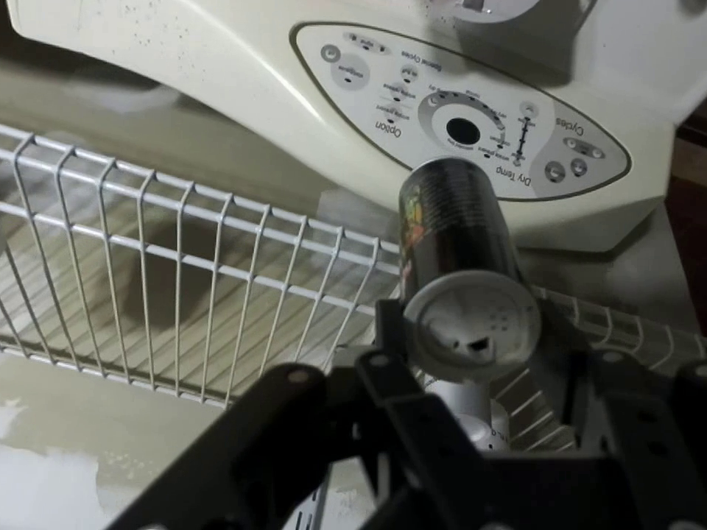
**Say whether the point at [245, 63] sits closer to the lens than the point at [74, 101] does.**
yes

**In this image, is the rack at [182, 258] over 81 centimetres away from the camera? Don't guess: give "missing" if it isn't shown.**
no

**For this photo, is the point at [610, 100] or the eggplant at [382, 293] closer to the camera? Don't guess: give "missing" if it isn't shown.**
missing

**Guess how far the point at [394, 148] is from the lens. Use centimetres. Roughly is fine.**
49 centimetres or so.

